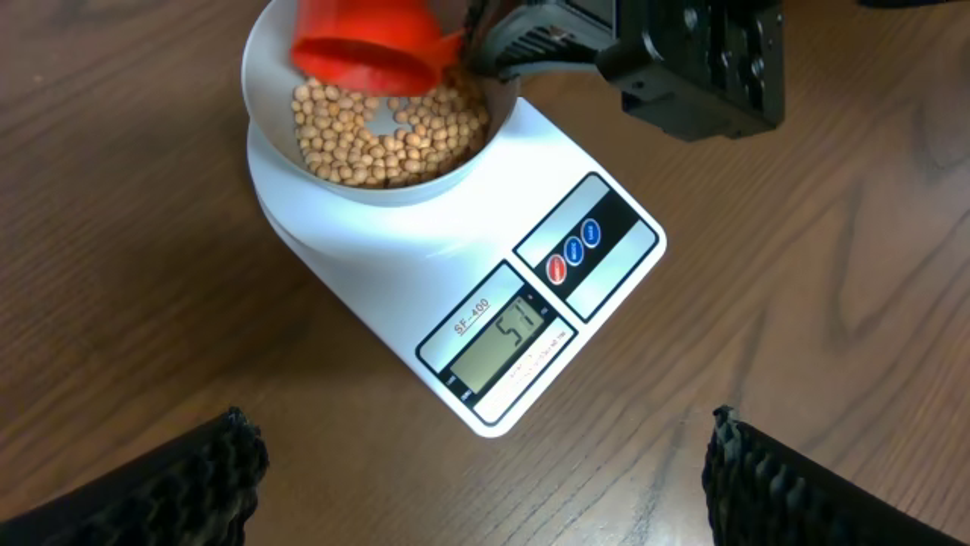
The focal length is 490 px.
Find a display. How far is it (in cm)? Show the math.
Pixel: (513, 328)
Edge pixels: (464, 381), (533, 308)
Apparent span = √((533 - 464)² + (381 - 308)²) = 100 px
Physical span ≈ 5.1 cm
Distance from the camera = focal length · physical span / apparent span = 490 · 5.1 / 100 = 25.0 cm
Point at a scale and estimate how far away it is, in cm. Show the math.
Pixel: (487, 273)
Edge pixels: (349, 307), (540, 116)
Apparent span = √((540 - 349)² + (307 - 116)²) = 270 px
Physical span ≈ 15.0 cm
Distance from the camera = focal length · physical span / apparent span = 490 · 15.0 / 270 = 27.2 cm
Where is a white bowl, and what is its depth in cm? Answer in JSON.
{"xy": [270, 76], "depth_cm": 22.1}
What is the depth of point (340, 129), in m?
0.239
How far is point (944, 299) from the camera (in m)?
0.300
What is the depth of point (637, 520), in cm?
25.2
